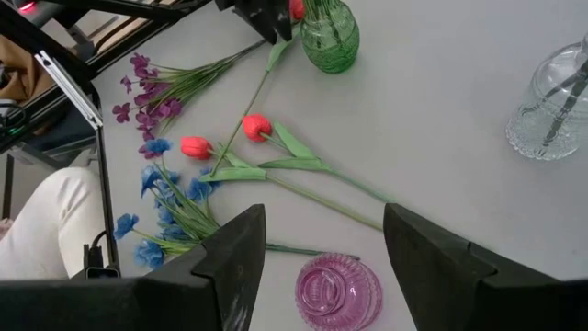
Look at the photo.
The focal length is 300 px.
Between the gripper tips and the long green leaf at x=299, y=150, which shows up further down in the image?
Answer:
The gripper tips are further down in the image.
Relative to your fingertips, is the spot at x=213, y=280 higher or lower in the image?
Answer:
The spot at x=213, y=280 is lower in the image.
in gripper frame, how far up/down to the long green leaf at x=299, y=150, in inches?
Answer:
It's 2 in down.
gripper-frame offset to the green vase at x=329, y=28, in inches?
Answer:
Move the gripper 1 in right, 3 in up and 12 in forward.
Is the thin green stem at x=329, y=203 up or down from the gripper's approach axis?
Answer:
The gripper should go down.
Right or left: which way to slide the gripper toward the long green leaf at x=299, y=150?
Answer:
Pretty sure it's left.
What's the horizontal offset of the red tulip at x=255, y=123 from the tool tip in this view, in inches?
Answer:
3 in left or so.
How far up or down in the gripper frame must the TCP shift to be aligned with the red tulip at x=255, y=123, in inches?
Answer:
The TCP, moving up or down in the gripper's frame to center on the red tulip at x=255, y=123, needs to go 1 in down.
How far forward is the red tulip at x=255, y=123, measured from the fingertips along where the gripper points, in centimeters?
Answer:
About 30 cm.
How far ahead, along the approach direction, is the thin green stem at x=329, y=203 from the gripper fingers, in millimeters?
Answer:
216 mm more.
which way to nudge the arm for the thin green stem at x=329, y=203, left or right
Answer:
Right, I think.
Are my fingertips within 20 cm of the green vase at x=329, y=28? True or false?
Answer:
False
